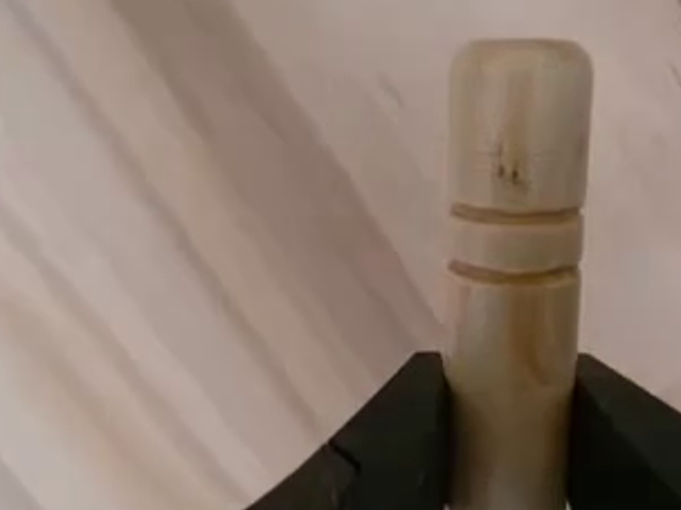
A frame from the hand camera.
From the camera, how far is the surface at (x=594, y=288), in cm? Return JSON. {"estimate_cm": 20.2}
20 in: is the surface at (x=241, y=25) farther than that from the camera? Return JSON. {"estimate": false}
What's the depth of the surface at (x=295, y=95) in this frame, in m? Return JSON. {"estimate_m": 0.206}
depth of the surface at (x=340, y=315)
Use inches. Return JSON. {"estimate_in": 8.5}
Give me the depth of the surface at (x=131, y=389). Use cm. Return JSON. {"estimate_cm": 23.2}
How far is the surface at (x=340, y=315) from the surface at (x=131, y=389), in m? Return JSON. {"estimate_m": 0.070}
